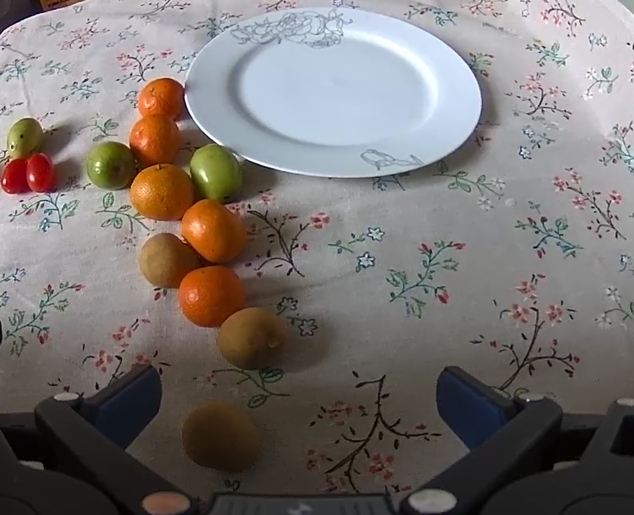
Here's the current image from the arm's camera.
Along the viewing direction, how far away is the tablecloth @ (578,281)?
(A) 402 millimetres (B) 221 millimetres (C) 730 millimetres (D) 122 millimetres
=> (B)
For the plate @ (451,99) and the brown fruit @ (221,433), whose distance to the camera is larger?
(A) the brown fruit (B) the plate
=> (B)
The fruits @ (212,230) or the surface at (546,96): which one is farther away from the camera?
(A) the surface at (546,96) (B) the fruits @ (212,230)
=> (A)
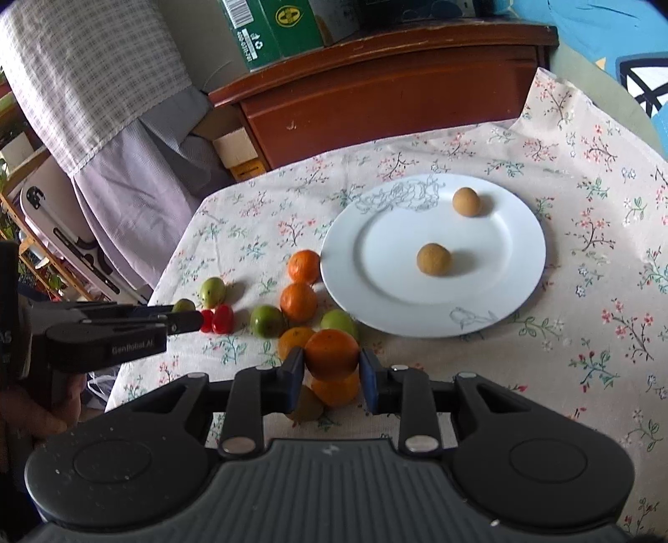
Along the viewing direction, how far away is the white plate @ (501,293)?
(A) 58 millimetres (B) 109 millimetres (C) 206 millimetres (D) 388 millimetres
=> (C)
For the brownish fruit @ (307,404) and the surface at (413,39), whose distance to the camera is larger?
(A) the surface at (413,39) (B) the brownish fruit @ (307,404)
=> (A)
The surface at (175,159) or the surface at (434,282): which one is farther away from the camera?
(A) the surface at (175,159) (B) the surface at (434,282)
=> (A)
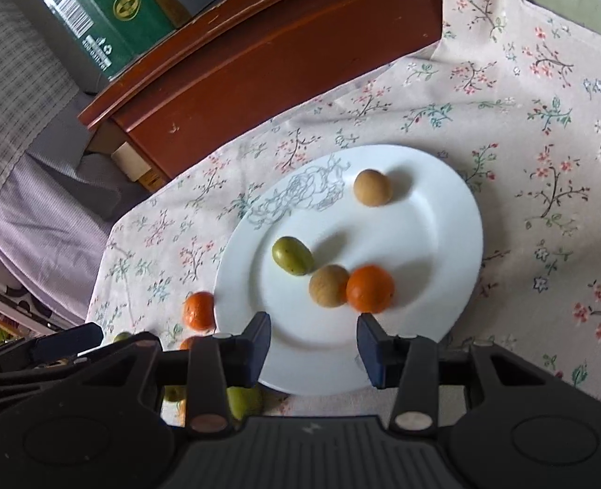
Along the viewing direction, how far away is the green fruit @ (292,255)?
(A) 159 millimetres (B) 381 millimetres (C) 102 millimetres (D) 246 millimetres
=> (D)
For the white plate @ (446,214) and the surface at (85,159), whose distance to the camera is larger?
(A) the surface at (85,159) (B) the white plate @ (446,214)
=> (A)
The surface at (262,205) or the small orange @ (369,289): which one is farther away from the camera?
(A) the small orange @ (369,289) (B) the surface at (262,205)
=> (B)
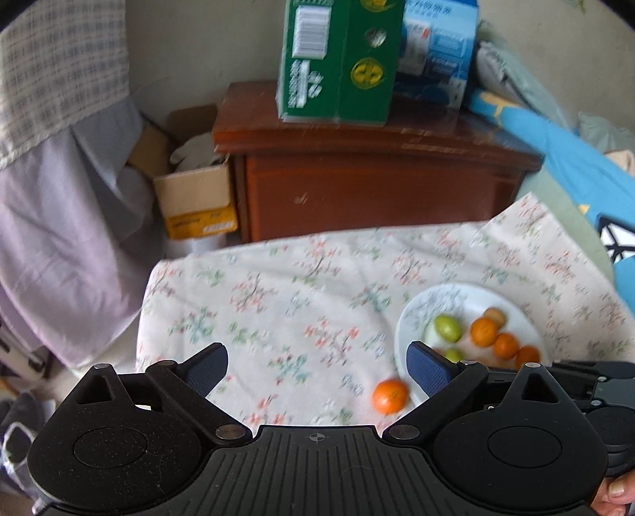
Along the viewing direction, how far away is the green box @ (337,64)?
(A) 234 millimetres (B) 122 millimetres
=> (A)
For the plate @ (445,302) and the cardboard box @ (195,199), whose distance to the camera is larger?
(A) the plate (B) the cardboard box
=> (B)
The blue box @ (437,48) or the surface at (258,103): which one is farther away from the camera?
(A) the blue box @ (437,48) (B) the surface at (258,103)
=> (A)
